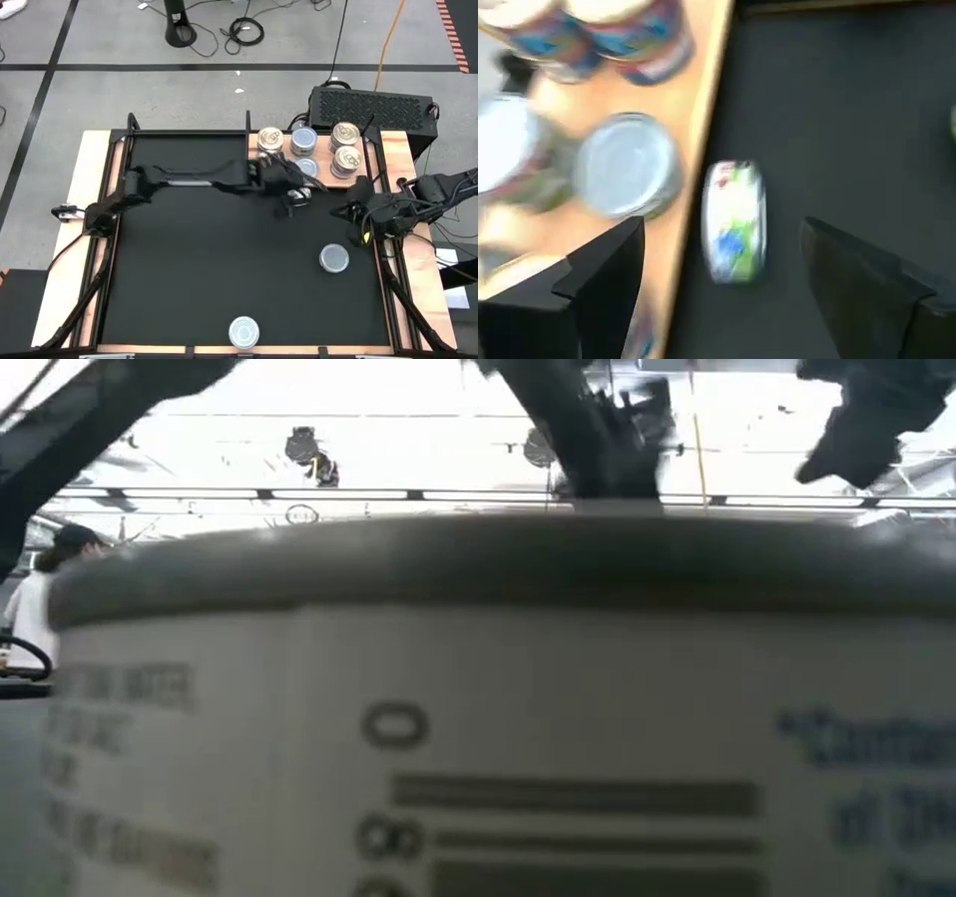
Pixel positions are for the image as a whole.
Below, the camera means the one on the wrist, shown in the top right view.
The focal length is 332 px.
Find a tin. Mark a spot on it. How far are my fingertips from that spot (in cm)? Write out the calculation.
Where the fingertips would meet: at (723, 236), depth ≈ 11.0 cm
Tin: at (733, 235), depth ≈ 20.8 cm
Forward = object depth - fingertip depth = 20.8 - 11.0 = 9.8 cm
Right of the fingertips ≈ 1.5 cm
Down from the fingertips ≈ 1.6 cm
Distance = √(forward² + right² + down²) = √(9.8² + 1.5² + 1.6²) = 10.0 cm
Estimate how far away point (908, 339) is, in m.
0.061
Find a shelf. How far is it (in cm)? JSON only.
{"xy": [695, 124], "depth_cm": 27.2}
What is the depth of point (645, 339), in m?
0.199
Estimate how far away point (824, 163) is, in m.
0.276
